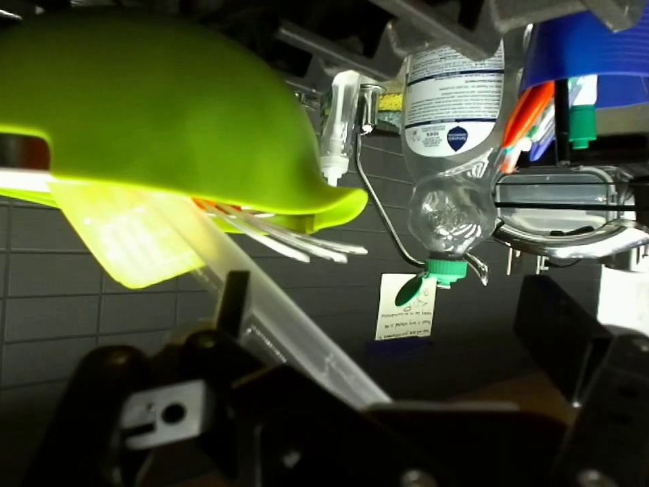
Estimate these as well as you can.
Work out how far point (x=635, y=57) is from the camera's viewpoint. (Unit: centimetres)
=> About 27.1 cm.
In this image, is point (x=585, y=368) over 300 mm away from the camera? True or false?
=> false
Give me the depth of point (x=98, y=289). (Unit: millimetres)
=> 556 mm, roughly.
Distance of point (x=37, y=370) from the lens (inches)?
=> It's about 20.4 in away.
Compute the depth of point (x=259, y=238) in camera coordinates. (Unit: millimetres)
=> The camera is 271 mm from point (x=259, y=238).
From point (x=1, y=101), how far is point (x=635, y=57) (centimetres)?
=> 29.9 cm or so.
